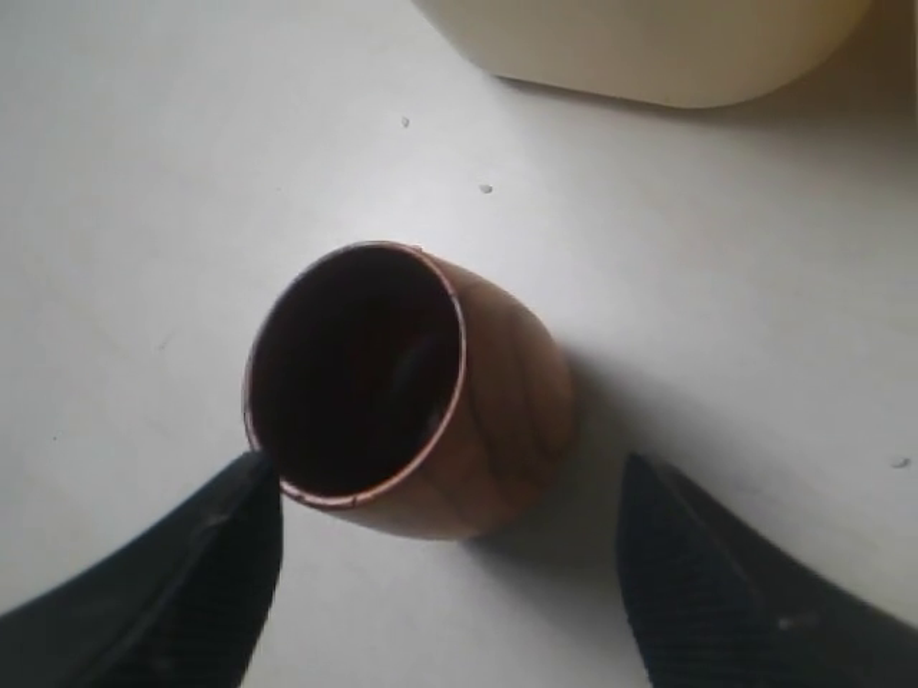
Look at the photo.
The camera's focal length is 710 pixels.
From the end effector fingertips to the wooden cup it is 5in.
